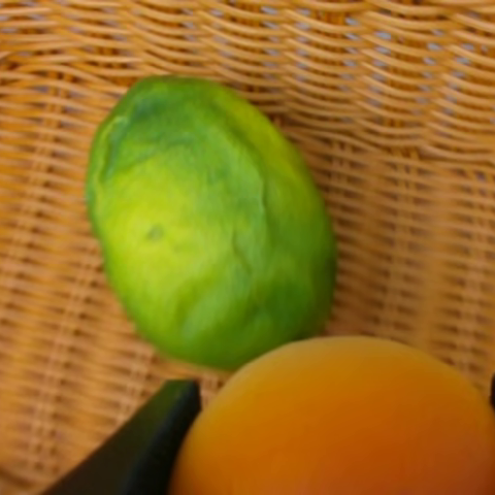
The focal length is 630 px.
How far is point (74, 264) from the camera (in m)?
0.221
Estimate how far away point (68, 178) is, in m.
0.226
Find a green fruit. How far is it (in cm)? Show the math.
Position in the image: (206, 221)
Endpoints: (104, 261), (308, 172)
Size in the image = sqrt((308 - 104)^2 + (261 - 172)^2) = 223 px
Actual size ≈ 6.3 cm
Depth = focal length * actual size / size in the image = 630 * 6.3 / 223 = 17.8 cm
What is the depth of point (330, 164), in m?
0.235
